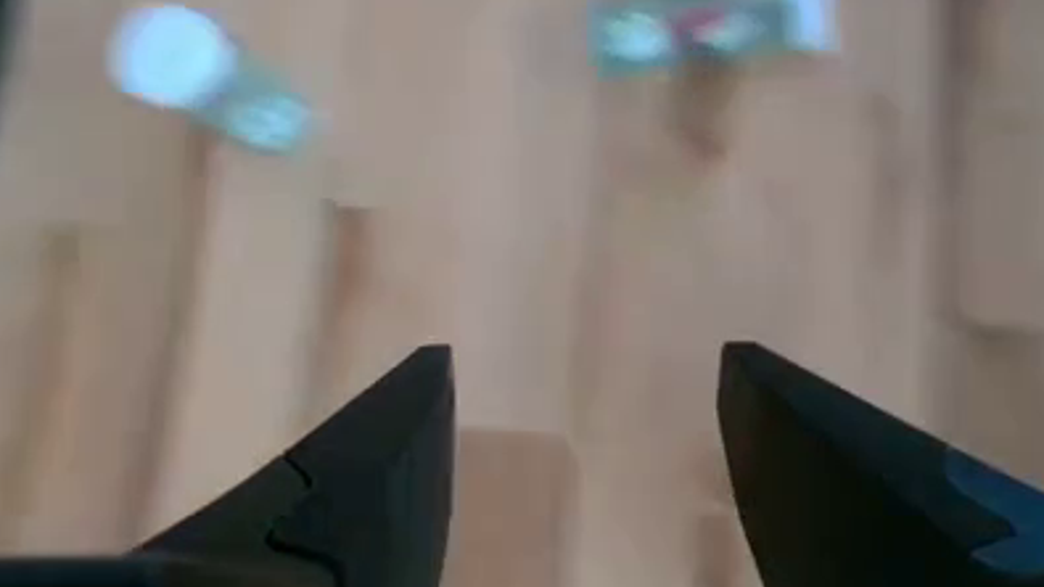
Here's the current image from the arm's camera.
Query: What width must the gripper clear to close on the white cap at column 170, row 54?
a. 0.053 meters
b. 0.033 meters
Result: b
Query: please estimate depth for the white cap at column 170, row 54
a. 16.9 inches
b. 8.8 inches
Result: b
